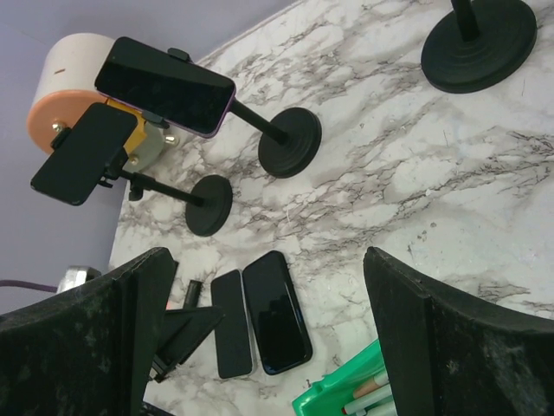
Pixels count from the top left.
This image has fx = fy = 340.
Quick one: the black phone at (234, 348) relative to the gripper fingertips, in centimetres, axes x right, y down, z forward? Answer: (-5.8, 17.4, 32.3)
